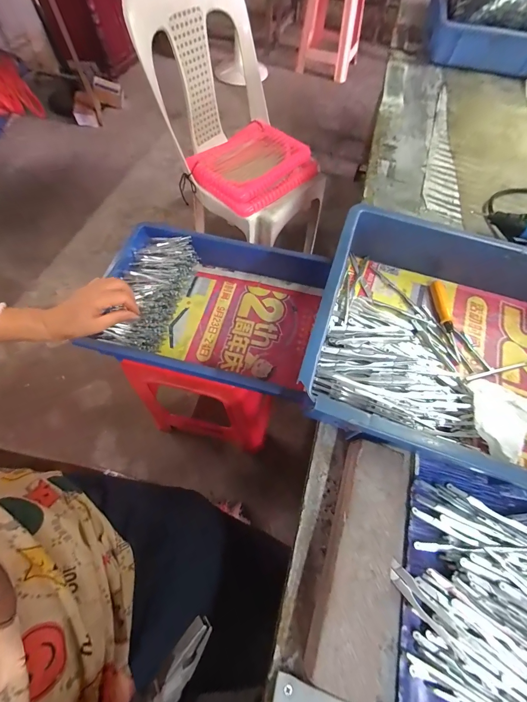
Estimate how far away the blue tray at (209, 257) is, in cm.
54.1
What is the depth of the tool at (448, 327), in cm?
36.7
